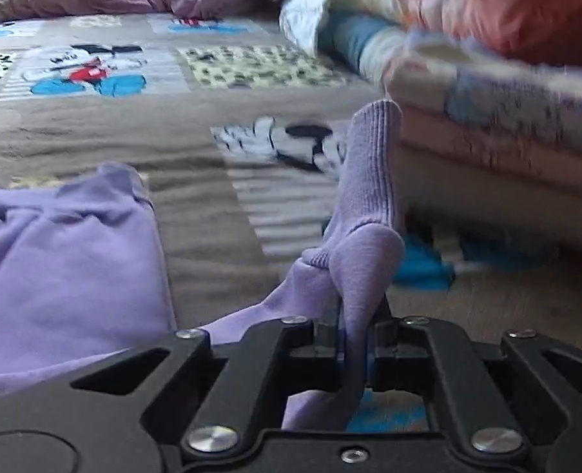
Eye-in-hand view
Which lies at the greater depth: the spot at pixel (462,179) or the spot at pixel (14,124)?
spot at pixel (14,124)
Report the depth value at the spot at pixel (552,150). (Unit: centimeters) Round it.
35
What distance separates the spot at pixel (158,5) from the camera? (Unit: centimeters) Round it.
124
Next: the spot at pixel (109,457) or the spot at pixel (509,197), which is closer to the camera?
spot at pixel (109,457)
